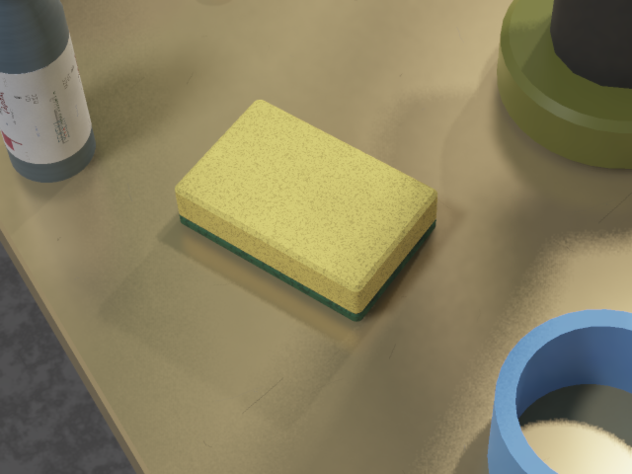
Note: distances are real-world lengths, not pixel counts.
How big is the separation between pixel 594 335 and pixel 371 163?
5.52 inches

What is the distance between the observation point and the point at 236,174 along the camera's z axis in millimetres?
703

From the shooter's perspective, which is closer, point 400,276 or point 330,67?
point 400,276

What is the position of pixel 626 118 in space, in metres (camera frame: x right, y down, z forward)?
(0.147, -0.056, 0.705)

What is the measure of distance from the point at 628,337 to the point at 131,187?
0.839ft

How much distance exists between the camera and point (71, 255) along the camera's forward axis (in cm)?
71.3

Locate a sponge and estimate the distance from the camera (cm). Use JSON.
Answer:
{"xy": [307, 208], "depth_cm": 69.0}

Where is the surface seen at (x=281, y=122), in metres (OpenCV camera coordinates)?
(-0.016, -0.055, 0.720)

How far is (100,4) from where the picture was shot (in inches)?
31.86

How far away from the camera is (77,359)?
68.1 cm

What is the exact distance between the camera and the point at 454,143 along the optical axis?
2.443 feet

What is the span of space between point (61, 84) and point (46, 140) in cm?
3.5

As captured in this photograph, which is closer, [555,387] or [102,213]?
[555,387]

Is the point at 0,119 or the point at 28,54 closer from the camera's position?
the point at 28,54

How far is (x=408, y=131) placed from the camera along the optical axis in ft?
2.461

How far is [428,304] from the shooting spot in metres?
0.690

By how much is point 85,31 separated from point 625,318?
33.8cm

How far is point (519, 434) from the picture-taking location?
0.595m
